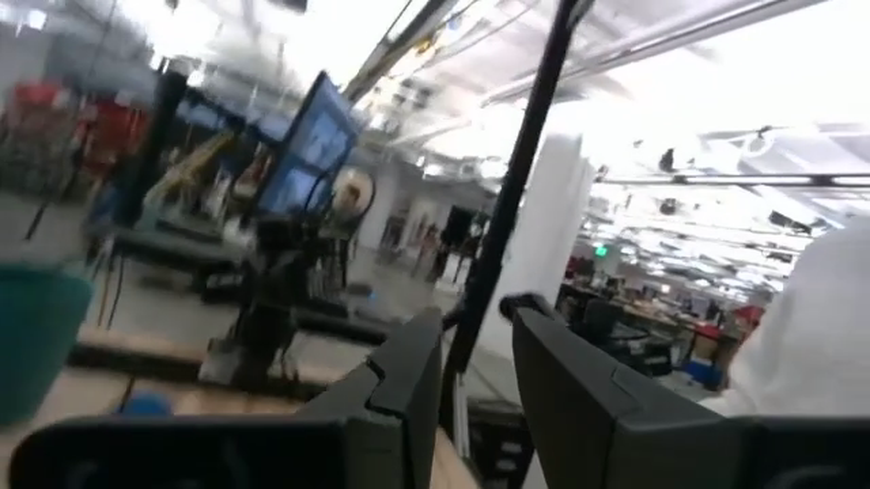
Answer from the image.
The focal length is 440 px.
Q1. Ignoring left-right and up-down, how far ahead of the fingers along the gripper's pointing direction is the green cup near [46, 294], in metres? Answer in JSON.
A1. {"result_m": 0.175}

Q2. How far should you strafe to line up with the green cup near [46, 294], in metres? Answer in JSON. Use signs: + is right.
A2. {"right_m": -0.283}

